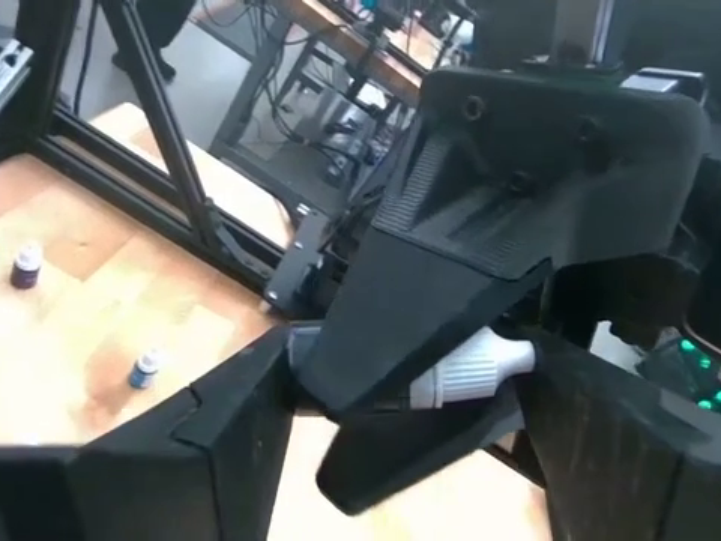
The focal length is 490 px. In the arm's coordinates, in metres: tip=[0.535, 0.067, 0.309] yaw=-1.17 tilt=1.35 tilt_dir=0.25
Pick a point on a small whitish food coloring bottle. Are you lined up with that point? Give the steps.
Small whitish food coloring bottle: at (472, 370)
Going straight down, the gripper lands at: (396, 352)
Offset right in the image ≈ 0.004 m
Offset up in the image ≈ -0.017 m
Image right, in the arm's axes = (cos(yaw), sin(yaw)) = (cos(-1.17), sin(-1.17)) = (0.390, -0.921)
Image up, in the arm's axes = (-sin(yaw), cos(yaw)) = (0.921, 0.390)
Move = offset right × image right + offset up × image up = 0.004 × (0.390, -0.921) + (-0.017) × (0.921, 0.390) = (-0.014, -0.010) m
New position = tip + move = (0.535, 0.067) + (-0.014, -0.010) = (0.521, 0.057) m
Length of the move = √((-0.014)² + (-0.010)²) = 0.017 m
Lined up (within 0.02 m)? 0.017 < 0.02, so yes
